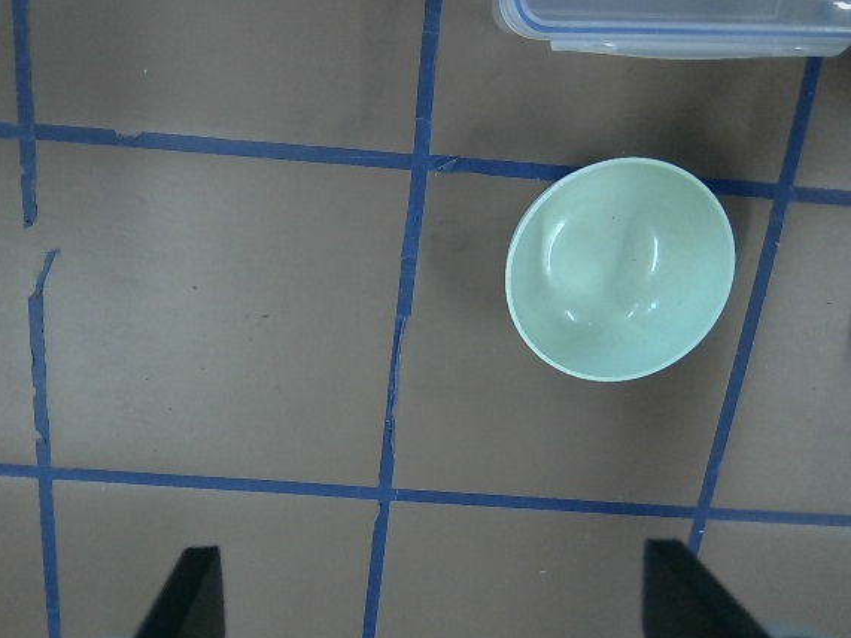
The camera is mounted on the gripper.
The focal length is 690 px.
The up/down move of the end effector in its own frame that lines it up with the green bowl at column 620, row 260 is 5.6 centimetres up.
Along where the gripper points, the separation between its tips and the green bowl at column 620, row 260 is 30.4 centimetres.
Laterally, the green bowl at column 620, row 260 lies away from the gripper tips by 14.7 centimetres to the right.
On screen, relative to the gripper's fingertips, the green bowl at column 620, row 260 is higher.
